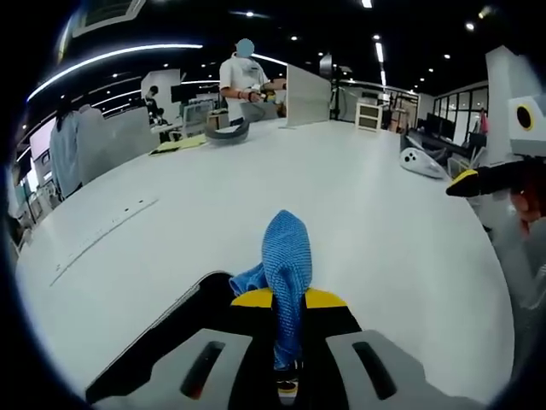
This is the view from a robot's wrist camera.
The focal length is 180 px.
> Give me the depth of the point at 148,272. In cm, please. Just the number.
14.1
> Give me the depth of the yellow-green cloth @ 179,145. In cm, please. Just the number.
63.3
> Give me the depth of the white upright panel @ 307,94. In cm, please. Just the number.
96.7
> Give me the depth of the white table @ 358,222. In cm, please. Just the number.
21.4
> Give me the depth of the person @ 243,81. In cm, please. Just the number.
119.9
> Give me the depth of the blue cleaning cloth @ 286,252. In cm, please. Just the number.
11.3
